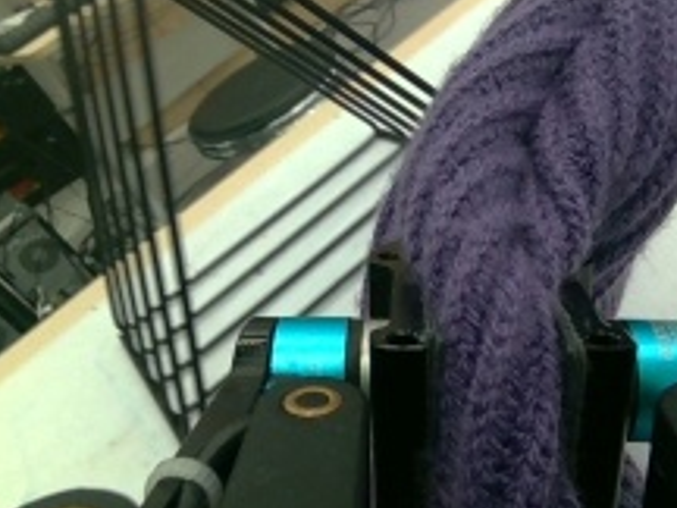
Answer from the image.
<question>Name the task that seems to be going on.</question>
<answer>Moving an item with a gripper</answer>
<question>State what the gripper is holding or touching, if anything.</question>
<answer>A purple knitted item</answer>
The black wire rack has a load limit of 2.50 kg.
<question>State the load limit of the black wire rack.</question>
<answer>2.50 kg</answer>
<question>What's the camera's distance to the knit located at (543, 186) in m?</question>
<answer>0.092 metres</answer>
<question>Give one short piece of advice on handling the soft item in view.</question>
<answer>Grip it gently so the yarn doesn't snag or stretch.</answer>
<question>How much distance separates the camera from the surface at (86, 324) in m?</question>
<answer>0.420 metres</answer>
